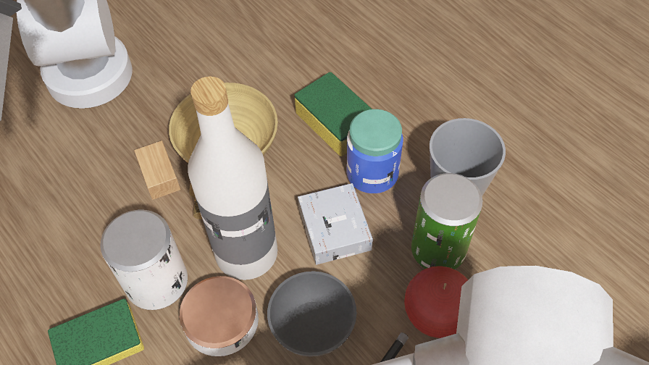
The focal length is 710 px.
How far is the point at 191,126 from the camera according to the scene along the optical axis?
94.9cm

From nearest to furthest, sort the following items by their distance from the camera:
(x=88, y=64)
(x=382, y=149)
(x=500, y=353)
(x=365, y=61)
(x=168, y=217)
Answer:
(x=500, y=353) < (x=382, y=149) < (x=168, y=217) < (x=88, y=64) < (x=365, y=61)

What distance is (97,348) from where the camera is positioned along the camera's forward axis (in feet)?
2.544

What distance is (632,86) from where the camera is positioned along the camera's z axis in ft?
3.261

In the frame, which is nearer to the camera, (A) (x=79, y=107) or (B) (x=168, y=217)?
(B) (x=168, y=217)

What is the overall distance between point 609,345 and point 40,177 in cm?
72.8

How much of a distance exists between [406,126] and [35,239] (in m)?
0.495

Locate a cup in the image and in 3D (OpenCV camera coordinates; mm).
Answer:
[467,150], at (177, -39, 882)

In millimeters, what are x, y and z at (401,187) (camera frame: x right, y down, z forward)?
(98, 6, 911)

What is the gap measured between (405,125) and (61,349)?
508 mm

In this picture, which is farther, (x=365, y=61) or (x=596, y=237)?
(x=365, y=61)

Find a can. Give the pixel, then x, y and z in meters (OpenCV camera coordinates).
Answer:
[219,316], at (-0.116, 0.147, 0.783)

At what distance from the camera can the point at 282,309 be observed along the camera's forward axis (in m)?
0.809

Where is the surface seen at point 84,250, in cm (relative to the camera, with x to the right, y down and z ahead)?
(-29.2, 8.3, 86.9)

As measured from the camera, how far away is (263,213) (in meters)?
0.749

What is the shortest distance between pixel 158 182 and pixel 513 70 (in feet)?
1.692

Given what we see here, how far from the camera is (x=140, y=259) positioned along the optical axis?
0.738m

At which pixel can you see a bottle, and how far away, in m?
[231, 187], 0.682 m

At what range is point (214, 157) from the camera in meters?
0.663

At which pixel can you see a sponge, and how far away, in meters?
(329, 109), 0.929 meters

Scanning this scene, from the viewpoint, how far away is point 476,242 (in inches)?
34.09
